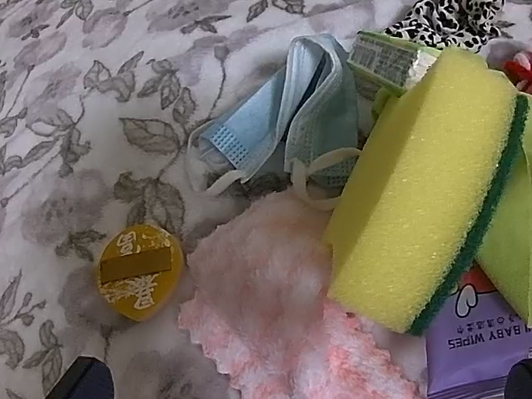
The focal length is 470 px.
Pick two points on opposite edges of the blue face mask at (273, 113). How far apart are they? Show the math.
True size ~ 7.3 cm
Edge pixels: (223, 115), (357, 110)
Size in pixels = sqrt((357 - 223)**2 + (115 - 110)**2) = 134 px
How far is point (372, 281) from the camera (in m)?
0.119
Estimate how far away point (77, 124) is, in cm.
31.1
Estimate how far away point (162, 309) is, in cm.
24.0
